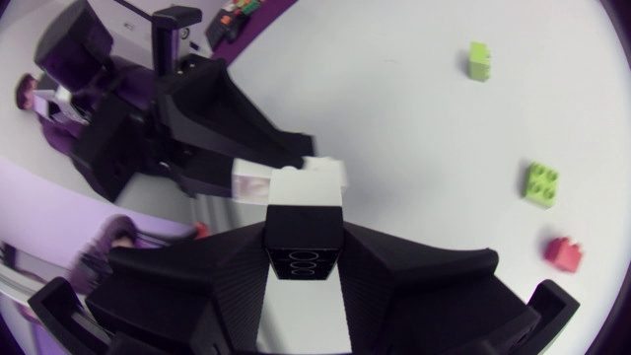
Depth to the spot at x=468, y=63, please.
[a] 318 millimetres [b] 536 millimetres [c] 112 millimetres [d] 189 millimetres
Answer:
[d]
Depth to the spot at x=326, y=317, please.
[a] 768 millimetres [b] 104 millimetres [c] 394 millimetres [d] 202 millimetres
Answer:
[d]
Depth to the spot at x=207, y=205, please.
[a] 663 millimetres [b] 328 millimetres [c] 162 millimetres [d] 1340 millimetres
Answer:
[b]
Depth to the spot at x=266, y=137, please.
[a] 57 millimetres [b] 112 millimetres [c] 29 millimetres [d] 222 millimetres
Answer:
[b]
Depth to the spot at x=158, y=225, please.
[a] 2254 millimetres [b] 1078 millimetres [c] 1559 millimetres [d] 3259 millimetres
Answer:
[b]
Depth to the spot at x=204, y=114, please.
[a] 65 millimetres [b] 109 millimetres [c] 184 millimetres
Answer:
[b]
